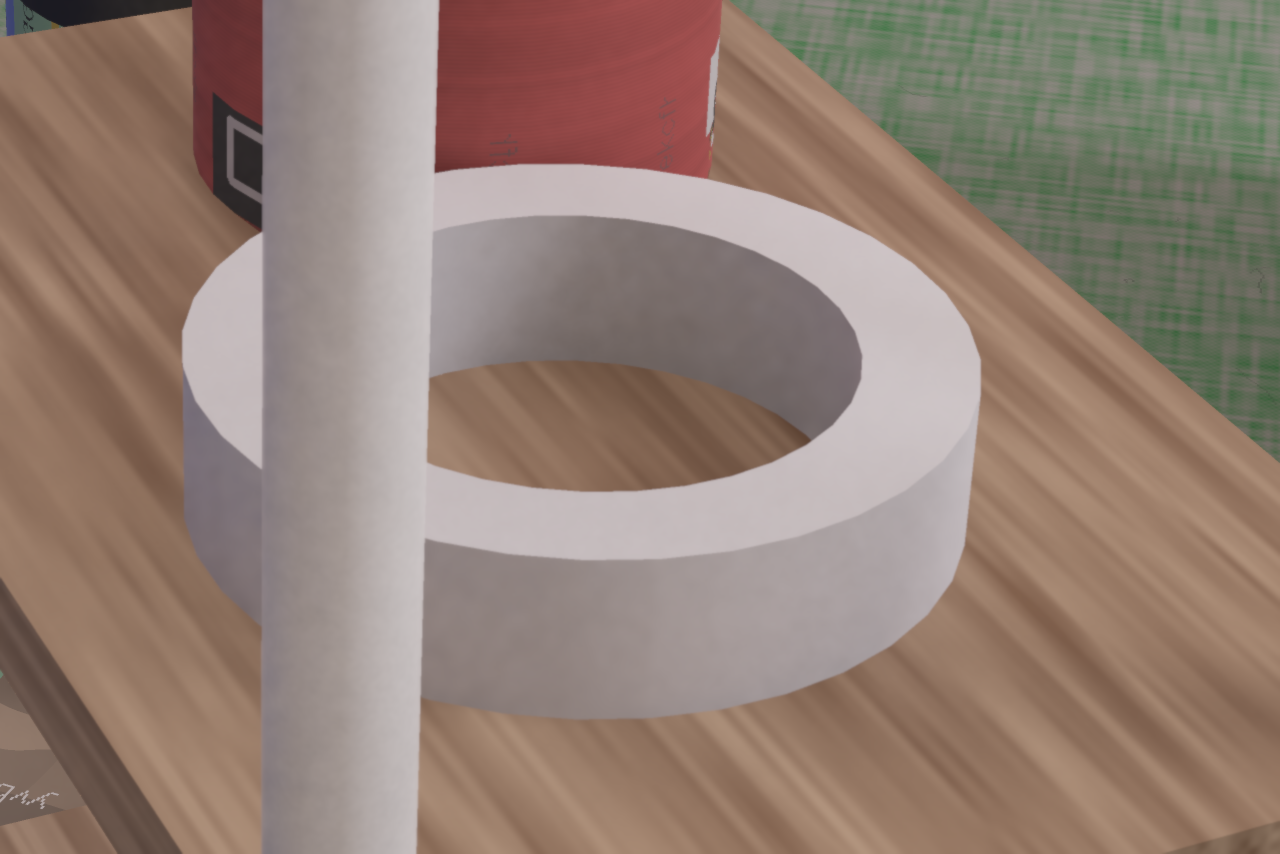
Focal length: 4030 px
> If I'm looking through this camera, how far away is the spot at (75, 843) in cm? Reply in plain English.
The spot at (75, 843) sits about 75.2 centimetres away.
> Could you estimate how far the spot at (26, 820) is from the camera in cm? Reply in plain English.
75.7 centimetres or so.
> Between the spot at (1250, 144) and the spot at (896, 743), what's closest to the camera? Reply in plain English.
The spot at (896, 743) is the nearer one.
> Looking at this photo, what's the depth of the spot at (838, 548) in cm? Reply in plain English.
Roughly 51.2 centimetres.
